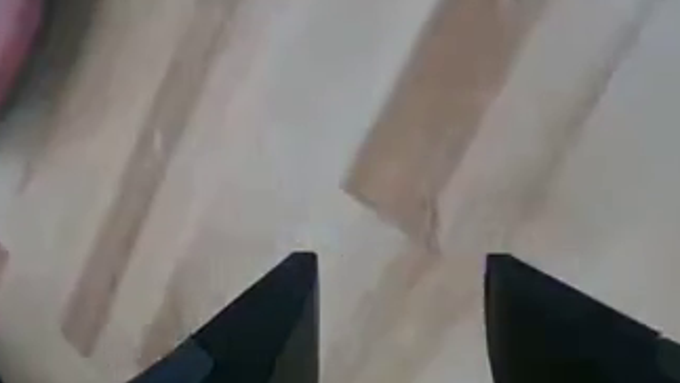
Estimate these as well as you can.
Q: ok so point 569,363 and point 234,289, which one is further away from the camera in this shot
A: Point 234,289.
Q: Looking at this photo, what's the depth of point 135,7 (inches)? Roughly is fine. Say it as you would aloud.
A: Eleven inches.
Q: From the camera, how far is point 342,167 (inches)? Roughly is fine. Say it as you would aloud.
A: Ten inches.
Q: Nearer to camera: point 329,255, or point 636,377?
A: Point 636,377.
Q: how far between point 636,377 and point 135,7
[inches] Roughly is fine. Say it as you would aloud.
A: Ten inches.
